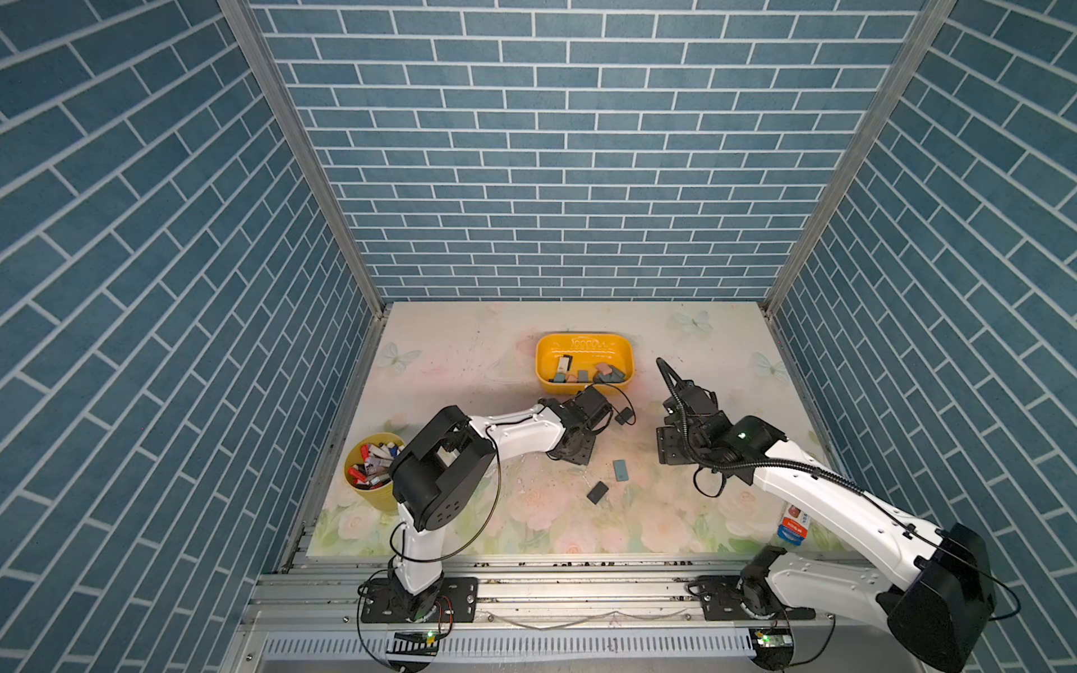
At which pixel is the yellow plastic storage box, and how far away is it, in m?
(588, 350), 1.124 m
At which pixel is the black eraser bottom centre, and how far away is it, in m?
(599, 490), 0.883 m
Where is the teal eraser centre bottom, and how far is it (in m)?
(621, 474), 0.901 m
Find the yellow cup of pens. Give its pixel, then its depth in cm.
(369, 471), 78.1 cm
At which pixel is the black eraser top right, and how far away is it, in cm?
(626, 413), 99.3 cm
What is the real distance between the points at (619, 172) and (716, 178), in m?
0.229
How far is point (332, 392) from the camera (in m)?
1.039
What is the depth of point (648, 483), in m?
0.899
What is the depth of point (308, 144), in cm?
88.5
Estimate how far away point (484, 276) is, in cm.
119.0
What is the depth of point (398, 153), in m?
0.912
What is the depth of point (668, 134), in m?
0.884
